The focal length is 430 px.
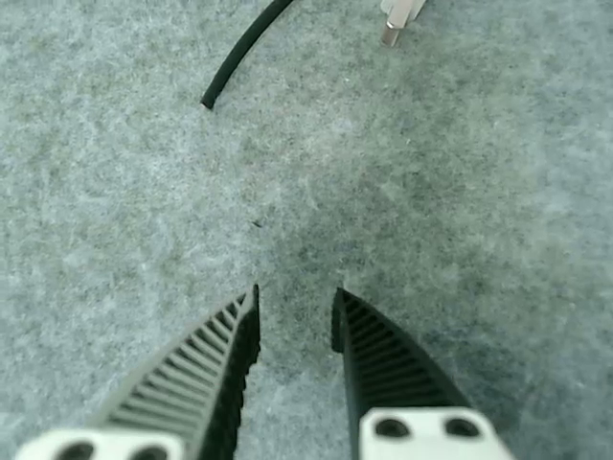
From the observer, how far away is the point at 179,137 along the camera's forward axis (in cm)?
15.0

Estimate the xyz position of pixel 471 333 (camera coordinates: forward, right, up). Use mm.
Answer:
(132, 53, -32)

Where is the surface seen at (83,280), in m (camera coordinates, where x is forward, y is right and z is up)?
(0.145, -0.071, -0.018)

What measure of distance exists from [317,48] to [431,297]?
3.59 inches

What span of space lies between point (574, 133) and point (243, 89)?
0.11 meters

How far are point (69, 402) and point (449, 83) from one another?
0.16m

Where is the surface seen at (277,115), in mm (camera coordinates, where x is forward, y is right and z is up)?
(148, -7, 37)

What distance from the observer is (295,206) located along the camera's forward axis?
0.14 metres

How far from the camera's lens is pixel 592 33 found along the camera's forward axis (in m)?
0.14

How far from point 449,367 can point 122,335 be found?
103mm

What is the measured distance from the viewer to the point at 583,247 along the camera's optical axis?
133 mm

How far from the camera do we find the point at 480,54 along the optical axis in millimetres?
145

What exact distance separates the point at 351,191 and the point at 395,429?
0.08 meters

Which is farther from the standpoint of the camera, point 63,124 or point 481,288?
point 63,124

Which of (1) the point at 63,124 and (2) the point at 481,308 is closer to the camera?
(2) the point at 481,308

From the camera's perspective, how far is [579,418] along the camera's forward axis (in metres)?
0.13

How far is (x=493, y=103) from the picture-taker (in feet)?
0.47

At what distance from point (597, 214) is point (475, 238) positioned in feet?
0.12

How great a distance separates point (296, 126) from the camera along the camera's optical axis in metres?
0.15

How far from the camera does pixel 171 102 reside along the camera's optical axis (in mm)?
152
